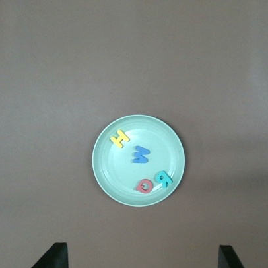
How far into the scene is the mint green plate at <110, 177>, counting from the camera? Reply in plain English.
It's roughly 57 centimeters from the lens.
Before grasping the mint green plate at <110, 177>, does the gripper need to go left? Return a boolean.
true
